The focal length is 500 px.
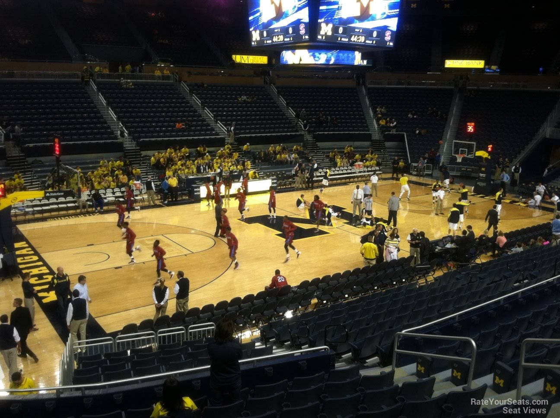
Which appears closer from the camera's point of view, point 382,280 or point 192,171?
point 382,280

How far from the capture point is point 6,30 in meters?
35.5

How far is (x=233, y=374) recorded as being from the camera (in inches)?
209

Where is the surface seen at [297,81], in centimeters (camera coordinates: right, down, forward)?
(154, -1094, 4325)

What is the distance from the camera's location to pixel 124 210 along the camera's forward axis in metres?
19.6

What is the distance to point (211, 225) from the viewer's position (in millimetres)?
21125

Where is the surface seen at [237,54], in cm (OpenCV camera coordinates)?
(-358, -1311, 4269)

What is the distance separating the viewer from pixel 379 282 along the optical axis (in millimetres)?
13930

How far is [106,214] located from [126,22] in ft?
81.9

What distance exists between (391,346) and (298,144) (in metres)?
29.5

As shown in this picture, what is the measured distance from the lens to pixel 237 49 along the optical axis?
43500 millimetres

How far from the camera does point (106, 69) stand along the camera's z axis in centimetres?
3594

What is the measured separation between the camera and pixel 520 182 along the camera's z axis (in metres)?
32.2

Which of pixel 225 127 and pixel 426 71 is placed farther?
pixel 426 71

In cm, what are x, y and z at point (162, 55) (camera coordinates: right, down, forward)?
(-935, -1216, 3994)

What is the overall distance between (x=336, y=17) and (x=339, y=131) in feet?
41.1

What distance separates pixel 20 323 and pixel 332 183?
76.9ft

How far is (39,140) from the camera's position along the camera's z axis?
2731 centimetres

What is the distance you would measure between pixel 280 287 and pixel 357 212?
11.6 m

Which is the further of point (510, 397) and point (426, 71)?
point (426, 71)

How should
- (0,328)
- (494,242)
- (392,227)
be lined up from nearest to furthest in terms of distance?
(0,328) < (494,242) < (392,227)

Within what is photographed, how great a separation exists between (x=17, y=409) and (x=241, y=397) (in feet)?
8.33

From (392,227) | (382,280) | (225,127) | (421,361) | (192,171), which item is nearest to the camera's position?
(421,361)
